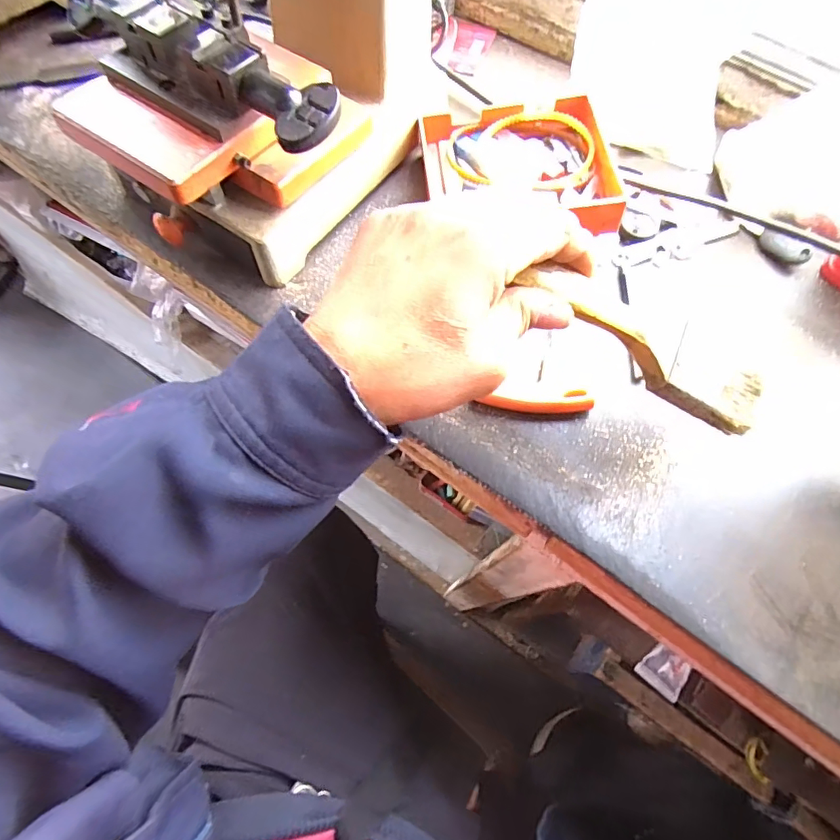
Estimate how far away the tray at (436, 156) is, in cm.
38.2
